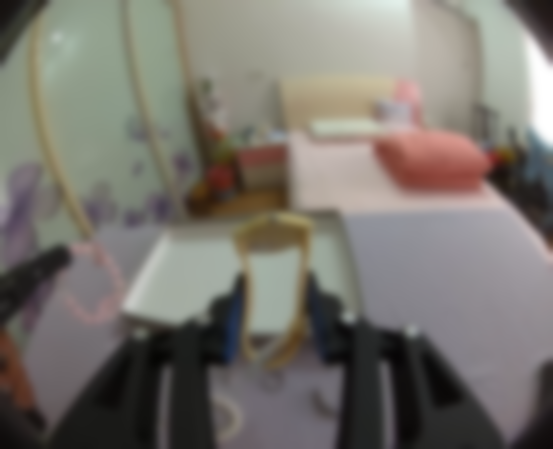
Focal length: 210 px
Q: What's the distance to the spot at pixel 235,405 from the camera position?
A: 153 millimeters
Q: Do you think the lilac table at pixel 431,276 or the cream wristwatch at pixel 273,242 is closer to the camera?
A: The cream wristwatch
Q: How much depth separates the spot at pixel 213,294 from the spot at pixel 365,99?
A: 1402 millimeters
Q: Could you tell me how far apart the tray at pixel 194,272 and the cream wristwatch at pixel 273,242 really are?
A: 235 millimeters
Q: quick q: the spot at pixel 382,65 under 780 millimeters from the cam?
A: No
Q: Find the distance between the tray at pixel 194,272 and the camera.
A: 310 millimeters
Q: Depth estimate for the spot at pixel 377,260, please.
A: 281 millimeters
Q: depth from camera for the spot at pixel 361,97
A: 1673 millimeters
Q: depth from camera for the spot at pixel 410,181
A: 958 millimeters
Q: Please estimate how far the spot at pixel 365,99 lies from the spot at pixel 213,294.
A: 2141 millimeters
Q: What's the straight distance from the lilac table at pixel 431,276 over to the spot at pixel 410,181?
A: 926 millimeters
